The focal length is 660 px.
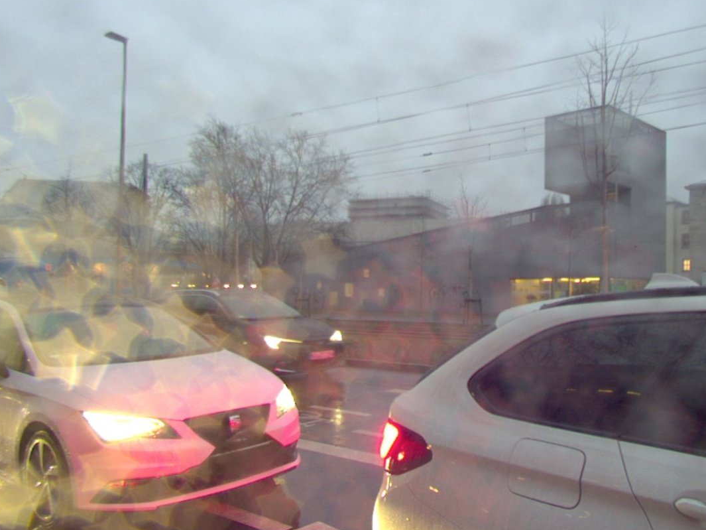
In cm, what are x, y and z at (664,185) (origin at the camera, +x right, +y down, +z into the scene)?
(2309, -572, 4711)

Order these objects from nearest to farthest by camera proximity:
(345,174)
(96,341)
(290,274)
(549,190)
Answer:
1. (96,341)
2. (549,190)
3. (290,274)
4. (345,174)

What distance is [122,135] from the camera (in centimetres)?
2042

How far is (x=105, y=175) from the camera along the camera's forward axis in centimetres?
7590

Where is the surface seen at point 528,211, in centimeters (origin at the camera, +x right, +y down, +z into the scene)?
(1228, -362, 4538)

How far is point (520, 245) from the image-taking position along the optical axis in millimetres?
45756

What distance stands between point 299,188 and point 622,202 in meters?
42.8

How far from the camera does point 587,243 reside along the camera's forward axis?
4202 centimetres

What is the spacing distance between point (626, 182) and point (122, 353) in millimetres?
42548

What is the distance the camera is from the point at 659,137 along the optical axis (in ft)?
154

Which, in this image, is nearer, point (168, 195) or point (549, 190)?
point (549, 190)

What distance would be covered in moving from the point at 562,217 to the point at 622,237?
13.6 feet

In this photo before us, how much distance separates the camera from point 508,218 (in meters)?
46.5

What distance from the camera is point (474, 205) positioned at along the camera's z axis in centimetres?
2584

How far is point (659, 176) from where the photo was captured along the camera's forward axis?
46599mm

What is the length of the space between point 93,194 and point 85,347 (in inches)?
2876

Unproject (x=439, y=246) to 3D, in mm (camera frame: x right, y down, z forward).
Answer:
(6844, -1424, 51429)

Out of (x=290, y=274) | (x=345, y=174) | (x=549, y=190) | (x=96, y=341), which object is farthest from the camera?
(x=345, y=174)

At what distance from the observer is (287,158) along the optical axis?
7872 centimetres

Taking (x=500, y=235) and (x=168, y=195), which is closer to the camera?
(x=500, y=235)

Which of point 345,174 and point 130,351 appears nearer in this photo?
point 130,351

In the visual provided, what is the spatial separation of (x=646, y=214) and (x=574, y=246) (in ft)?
22.4

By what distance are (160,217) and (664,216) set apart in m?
46.3
